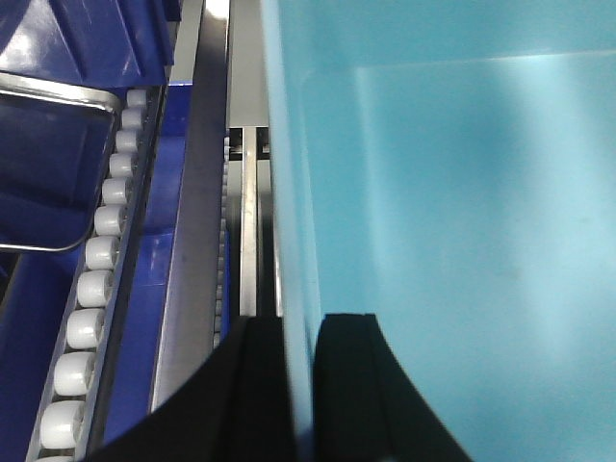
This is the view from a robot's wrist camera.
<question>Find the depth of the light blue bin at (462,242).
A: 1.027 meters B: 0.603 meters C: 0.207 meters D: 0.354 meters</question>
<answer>C</answer>
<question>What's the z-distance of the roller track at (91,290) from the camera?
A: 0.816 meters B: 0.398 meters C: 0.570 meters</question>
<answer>B</answer>
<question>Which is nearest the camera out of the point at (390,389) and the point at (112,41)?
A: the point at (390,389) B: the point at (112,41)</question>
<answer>A</answer>
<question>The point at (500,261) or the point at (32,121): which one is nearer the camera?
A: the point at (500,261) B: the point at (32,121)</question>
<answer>A</answer>
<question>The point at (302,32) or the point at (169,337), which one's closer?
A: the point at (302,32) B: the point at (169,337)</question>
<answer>A</answer>
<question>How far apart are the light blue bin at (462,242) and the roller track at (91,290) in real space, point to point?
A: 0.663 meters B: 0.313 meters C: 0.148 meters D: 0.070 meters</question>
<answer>B</answer>
